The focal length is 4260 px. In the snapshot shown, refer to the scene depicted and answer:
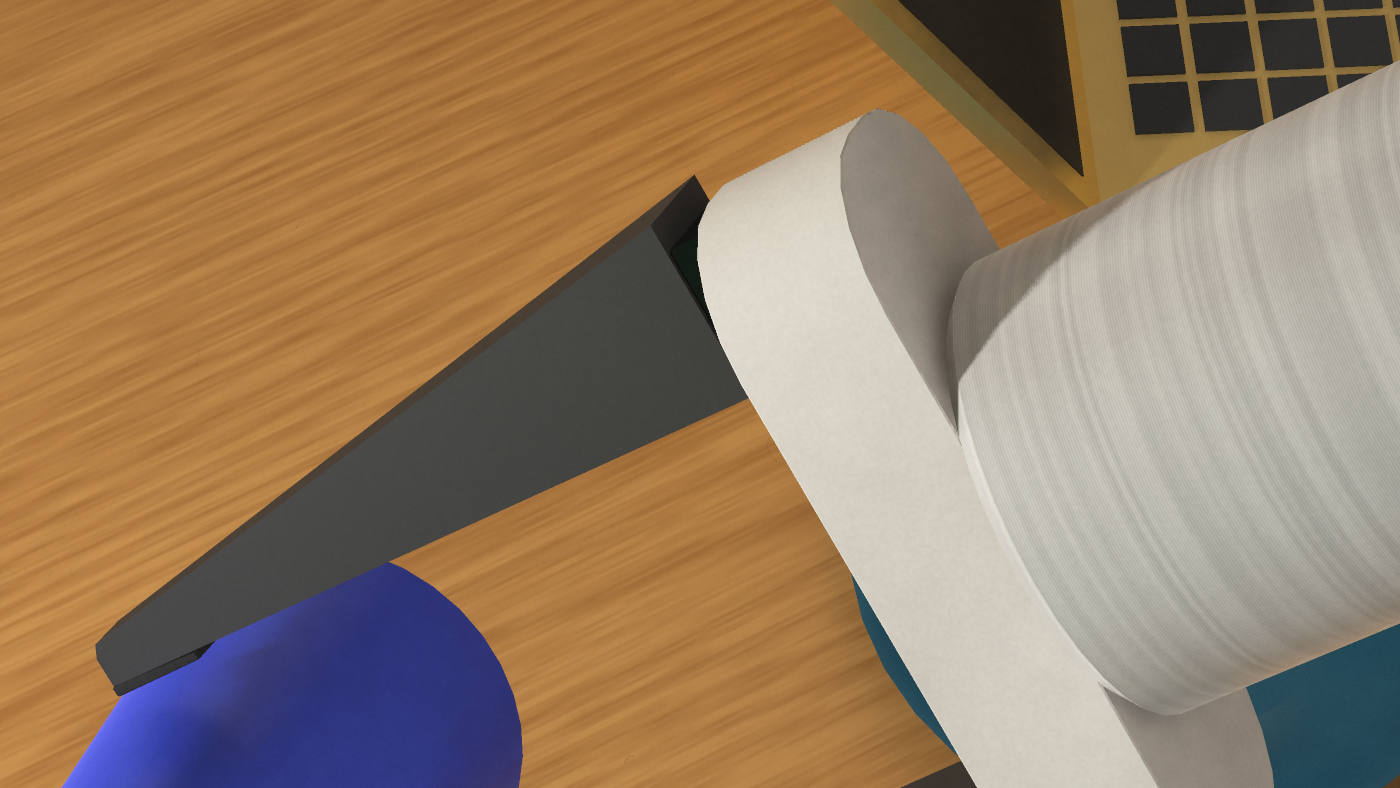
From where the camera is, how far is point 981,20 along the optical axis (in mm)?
1103

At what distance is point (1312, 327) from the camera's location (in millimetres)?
564

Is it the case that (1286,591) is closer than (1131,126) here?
Yes

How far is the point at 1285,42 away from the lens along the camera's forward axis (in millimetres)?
1165

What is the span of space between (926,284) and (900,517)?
3.4 cm

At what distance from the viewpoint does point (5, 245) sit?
1.140 metres

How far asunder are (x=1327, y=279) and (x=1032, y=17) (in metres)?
0.581

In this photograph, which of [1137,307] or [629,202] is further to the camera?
[629,202]

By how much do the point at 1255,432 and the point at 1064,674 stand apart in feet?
0.170

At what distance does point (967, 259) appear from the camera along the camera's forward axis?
0.621 meters

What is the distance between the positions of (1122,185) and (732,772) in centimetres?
19.9

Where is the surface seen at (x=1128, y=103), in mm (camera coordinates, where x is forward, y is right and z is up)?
(1155, 116, 79)

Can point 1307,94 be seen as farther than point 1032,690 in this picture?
Yes

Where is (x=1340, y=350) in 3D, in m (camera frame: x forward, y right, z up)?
(0.562, 0.084, 0.006)

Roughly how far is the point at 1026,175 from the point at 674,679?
0.163 meters

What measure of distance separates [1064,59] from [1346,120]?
57.6cm

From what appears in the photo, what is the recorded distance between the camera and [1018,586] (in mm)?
597

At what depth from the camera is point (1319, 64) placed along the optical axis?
3.812 feet

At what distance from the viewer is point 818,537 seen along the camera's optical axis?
110.0 cm

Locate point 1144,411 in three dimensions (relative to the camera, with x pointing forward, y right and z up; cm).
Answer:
(57.4, 6.0, -0.2)

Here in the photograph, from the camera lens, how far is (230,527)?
3.602 feet
